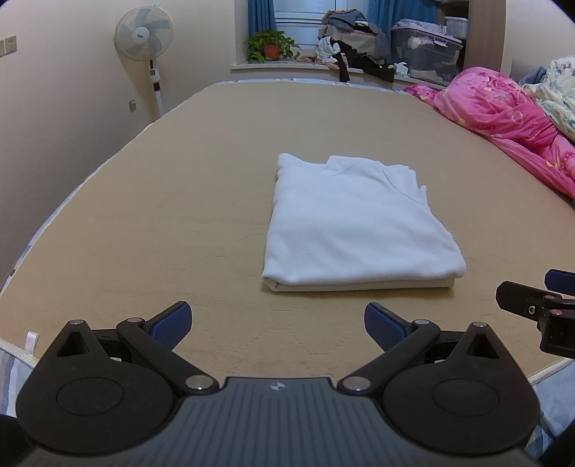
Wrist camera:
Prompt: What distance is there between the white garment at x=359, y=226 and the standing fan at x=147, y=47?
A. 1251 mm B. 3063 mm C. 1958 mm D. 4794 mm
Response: C. 1958 mm

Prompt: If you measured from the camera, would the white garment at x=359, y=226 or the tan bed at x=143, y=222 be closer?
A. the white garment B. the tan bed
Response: A. the white garment

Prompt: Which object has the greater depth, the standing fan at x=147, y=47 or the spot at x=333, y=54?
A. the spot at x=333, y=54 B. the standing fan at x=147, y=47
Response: A. the spot at x=333, y=54

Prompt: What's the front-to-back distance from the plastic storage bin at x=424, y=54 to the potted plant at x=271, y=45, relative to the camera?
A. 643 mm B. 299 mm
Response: B. 299 mm

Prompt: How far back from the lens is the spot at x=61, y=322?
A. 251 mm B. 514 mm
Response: A. 251 mm

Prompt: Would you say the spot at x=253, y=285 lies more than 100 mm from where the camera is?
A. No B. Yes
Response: B. Yes

